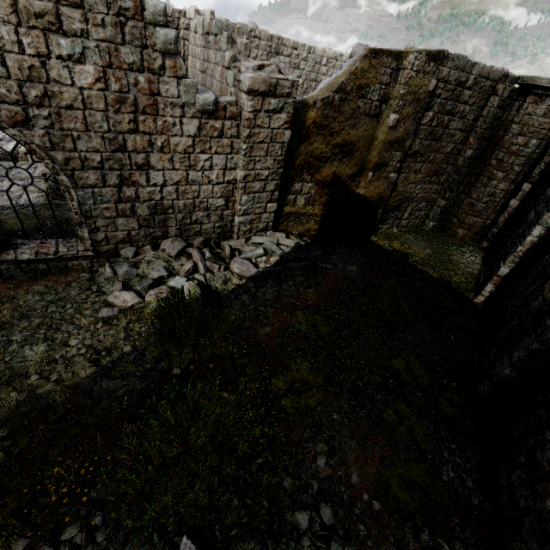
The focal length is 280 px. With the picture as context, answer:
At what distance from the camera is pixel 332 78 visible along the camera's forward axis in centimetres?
770

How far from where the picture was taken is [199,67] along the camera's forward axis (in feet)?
38.0

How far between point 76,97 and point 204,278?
15.6 feet

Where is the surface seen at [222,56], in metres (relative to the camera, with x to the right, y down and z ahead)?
(-1.74, -7.20, 9.05)

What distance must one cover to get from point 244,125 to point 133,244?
15.0 ft

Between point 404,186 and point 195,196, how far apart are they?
8.34 m

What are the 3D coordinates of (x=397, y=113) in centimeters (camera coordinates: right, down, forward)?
(384, -506, 863)

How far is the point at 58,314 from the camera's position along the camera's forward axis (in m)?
6.36

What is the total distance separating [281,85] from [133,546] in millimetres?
8831

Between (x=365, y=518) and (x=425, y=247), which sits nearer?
(x=365, y=518)

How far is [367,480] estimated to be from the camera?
4309 mm

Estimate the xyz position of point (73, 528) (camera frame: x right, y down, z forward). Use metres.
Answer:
(-2.57, 3.24, 3.51)

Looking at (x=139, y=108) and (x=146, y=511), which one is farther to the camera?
(x=139, y=108)

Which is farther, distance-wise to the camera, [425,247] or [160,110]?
[425,247]

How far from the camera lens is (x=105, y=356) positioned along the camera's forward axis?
18.4 feet

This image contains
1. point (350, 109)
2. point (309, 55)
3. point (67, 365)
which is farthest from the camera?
point (309, 55)

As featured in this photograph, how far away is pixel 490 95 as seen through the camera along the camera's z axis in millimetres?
10156

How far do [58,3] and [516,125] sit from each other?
14.0 m

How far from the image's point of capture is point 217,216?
859cm

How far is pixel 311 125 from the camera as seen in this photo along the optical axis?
788cm

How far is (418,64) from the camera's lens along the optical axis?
311 inches

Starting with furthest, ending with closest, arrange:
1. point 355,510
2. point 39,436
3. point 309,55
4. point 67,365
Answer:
1. point 309,55
2. point 67,365
3. point 39,436
4. point 355,510

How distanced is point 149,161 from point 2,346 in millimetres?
5068
